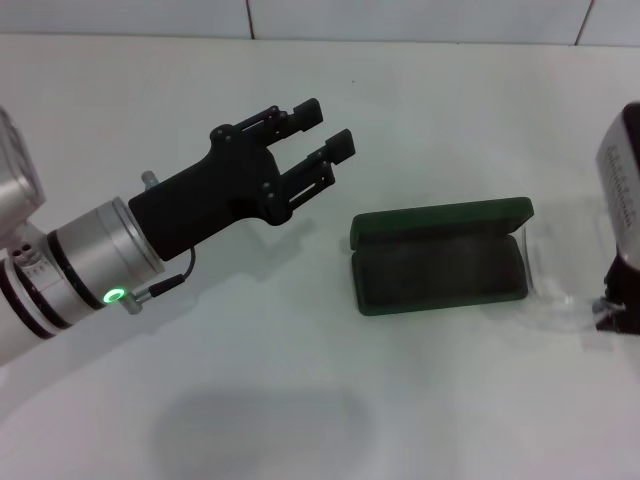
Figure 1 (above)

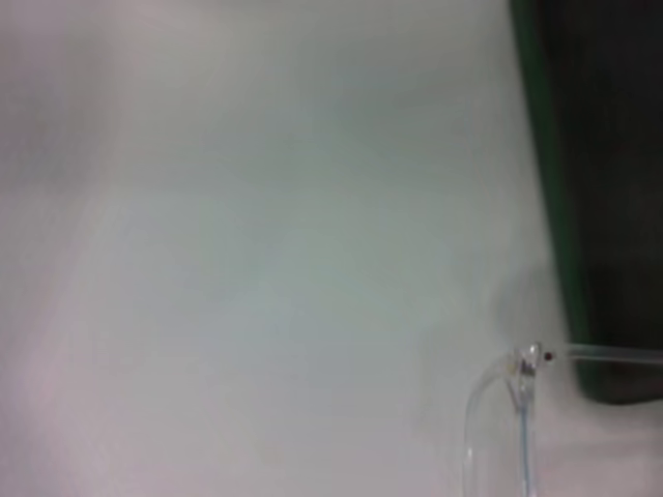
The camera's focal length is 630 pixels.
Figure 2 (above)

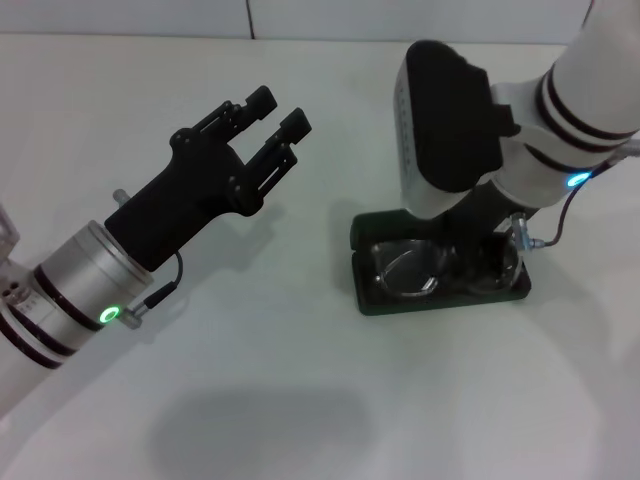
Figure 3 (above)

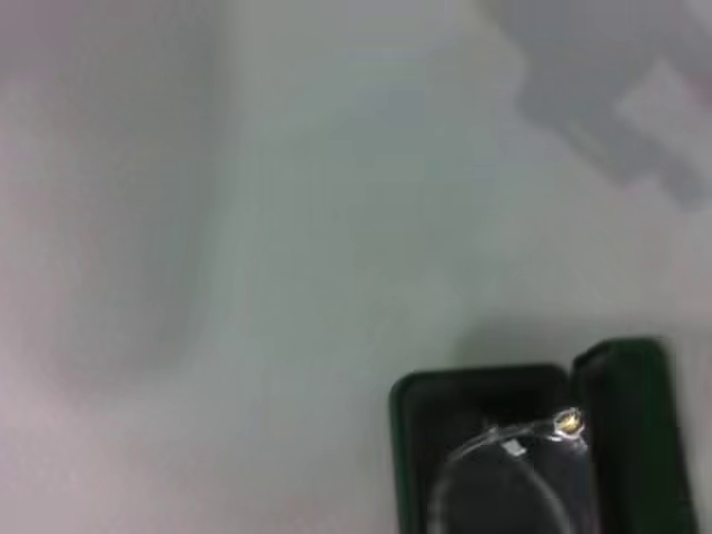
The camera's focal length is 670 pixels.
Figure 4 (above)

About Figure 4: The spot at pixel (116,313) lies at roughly 0.24 metres from the camera.
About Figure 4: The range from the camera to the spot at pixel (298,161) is 0.27 metres.
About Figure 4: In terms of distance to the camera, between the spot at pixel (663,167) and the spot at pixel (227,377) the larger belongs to the spot at pixel (663,167).
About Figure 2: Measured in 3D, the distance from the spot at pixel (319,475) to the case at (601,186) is 0.15 metres.
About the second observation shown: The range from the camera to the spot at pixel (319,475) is 0.22 metres.
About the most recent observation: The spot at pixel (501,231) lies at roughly 0.28 metres from the camera.
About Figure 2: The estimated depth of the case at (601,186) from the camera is 0.23 metres.
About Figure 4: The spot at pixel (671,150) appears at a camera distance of 0.30 metres.
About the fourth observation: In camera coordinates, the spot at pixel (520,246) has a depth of 0.28 metres.
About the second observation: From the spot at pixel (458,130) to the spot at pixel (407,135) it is 0.02 metres.
